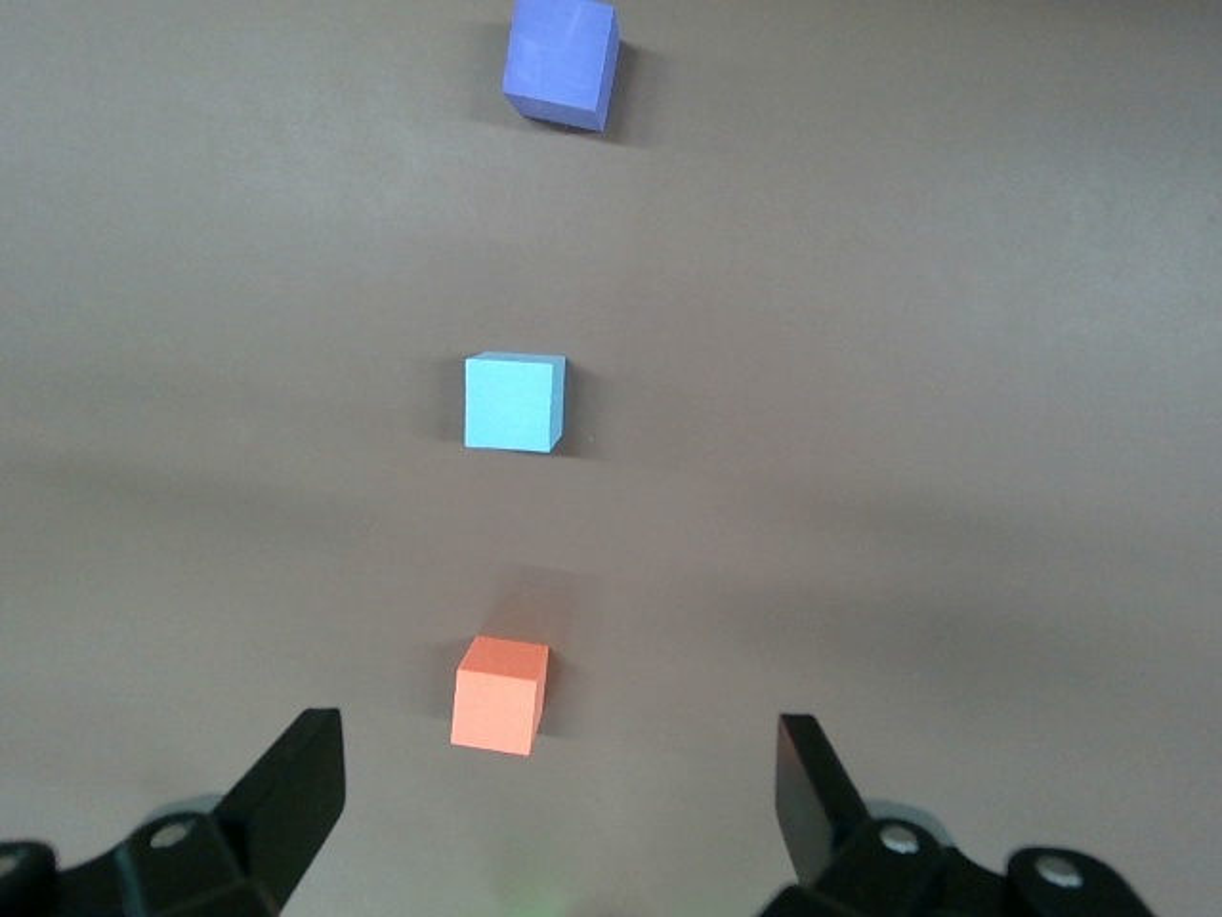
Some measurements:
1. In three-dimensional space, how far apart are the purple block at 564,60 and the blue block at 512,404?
Around 21.5 cm.
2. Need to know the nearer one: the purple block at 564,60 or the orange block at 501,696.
The purple block.
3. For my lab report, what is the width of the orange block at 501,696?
Around 6.6 cm.
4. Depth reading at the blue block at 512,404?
Around 49.3 cm.
